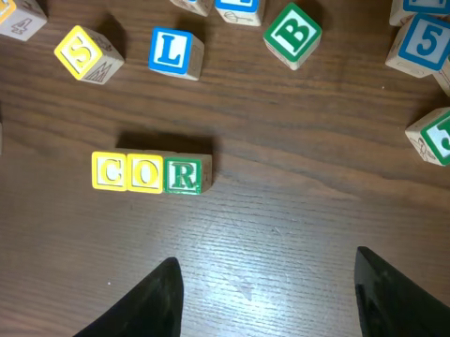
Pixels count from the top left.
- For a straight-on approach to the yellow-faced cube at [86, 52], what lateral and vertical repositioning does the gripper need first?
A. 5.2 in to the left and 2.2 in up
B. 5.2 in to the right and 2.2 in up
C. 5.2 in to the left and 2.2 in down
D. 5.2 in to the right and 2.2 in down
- A.
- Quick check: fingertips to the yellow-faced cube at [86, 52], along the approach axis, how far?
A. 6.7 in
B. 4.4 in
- A.
